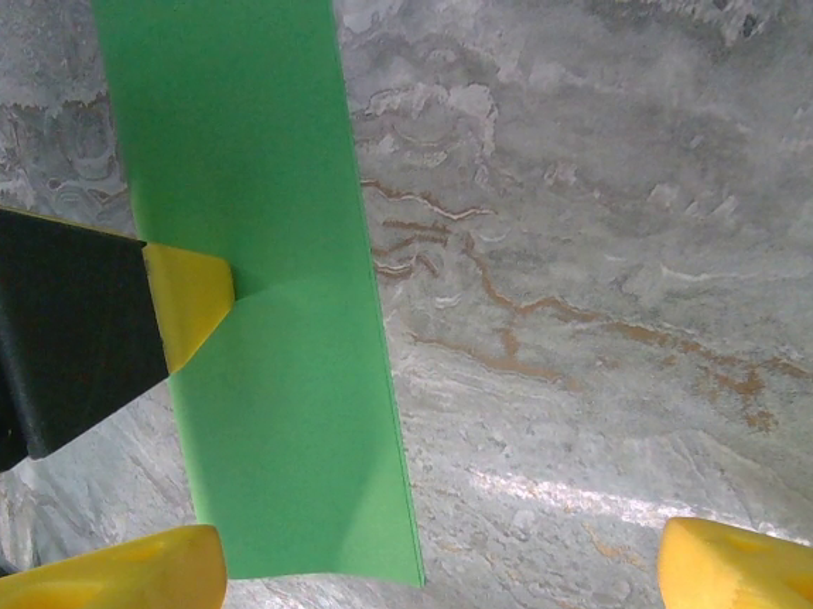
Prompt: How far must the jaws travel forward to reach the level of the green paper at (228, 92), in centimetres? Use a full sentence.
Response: The approach-axis offset between the TCP and the green paper at (228, 92) is 12.4 cm.

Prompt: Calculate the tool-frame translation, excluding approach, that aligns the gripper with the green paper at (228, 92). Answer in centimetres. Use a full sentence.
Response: It's 6.7 cm to the left and 6.9 cm up in the gripper's frame.

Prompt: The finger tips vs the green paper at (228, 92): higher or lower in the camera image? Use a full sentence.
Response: The finger tips are lower in the camera image.

